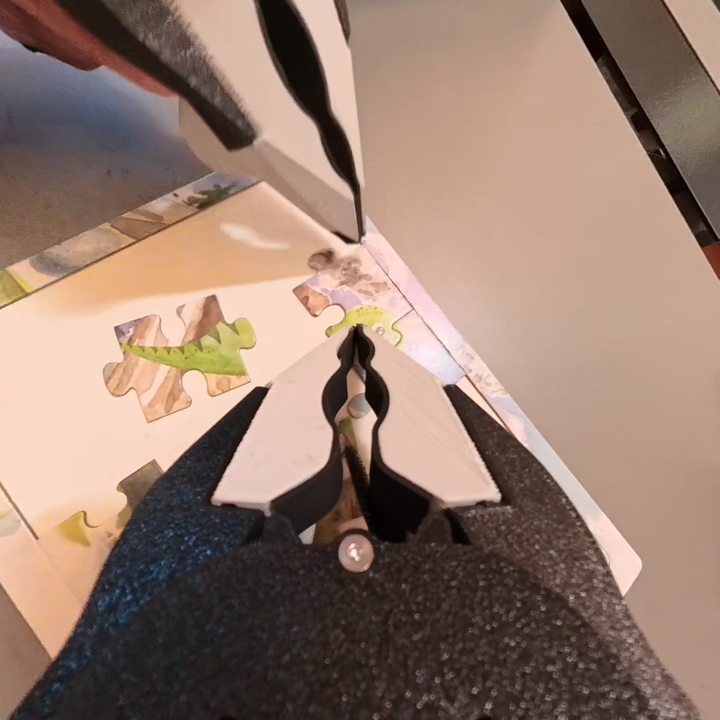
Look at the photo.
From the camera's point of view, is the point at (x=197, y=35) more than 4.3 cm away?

yep

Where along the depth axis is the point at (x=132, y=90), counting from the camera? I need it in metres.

~0.162 m

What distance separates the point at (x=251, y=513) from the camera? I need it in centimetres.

~6.1 cm

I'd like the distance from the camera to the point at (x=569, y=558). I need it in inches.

~2.1 in

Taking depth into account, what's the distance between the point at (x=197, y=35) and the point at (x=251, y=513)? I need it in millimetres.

~111 mm

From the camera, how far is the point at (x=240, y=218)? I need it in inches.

~6.3 in

